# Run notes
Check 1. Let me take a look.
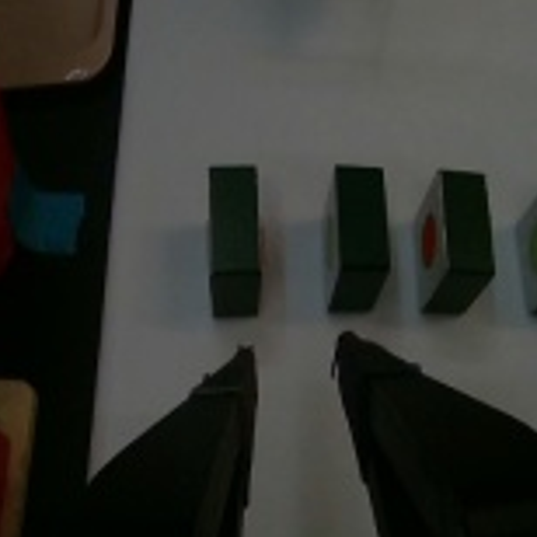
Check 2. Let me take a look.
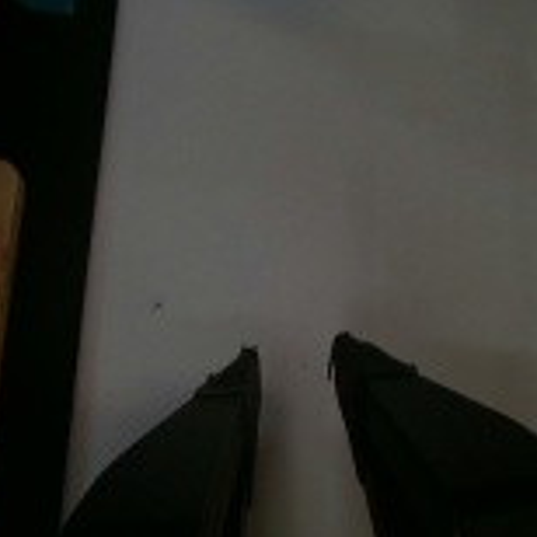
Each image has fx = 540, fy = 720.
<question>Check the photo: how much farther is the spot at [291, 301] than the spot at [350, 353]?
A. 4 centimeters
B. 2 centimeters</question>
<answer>A</answer>
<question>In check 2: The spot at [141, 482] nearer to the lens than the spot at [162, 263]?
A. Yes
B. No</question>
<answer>A</answer>
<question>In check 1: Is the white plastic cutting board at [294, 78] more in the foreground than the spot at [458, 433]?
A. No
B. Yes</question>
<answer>A</answer>
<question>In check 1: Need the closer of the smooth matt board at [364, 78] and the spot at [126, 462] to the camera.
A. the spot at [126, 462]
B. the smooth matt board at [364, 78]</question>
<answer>A</answer>
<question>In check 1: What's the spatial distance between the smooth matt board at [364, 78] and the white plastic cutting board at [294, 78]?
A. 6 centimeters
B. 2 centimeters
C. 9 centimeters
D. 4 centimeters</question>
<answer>D</answer>
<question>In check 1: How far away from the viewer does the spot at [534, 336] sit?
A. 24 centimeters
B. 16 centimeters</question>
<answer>A</answer>
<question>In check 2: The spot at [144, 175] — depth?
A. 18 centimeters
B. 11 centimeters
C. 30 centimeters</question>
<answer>A</answer>
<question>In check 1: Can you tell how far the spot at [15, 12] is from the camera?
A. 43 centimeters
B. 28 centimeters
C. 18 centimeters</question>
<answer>B</answer>
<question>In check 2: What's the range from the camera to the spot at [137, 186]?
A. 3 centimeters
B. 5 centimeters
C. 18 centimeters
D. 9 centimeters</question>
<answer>C</answer>
